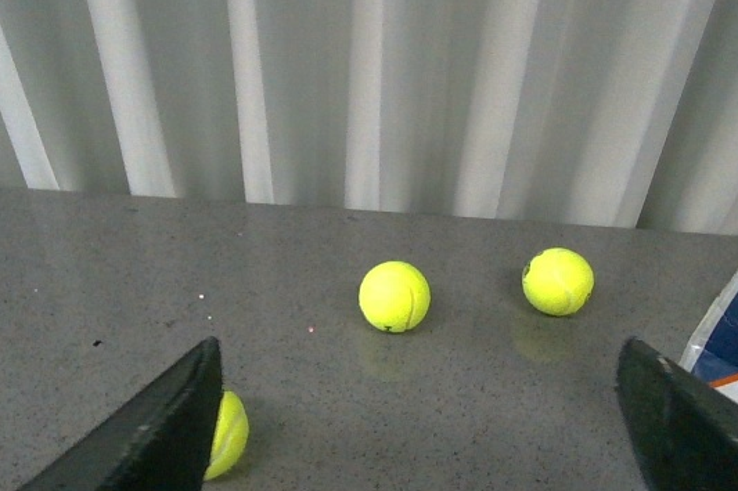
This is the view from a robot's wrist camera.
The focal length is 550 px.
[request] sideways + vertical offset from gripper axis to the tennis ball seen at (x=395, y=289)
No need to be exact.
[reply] Move 2 cm to the right and 22 cm down.
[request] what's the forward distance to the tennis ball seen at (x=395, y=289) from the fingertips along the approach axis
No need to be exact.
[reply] I'd say 34 cm.
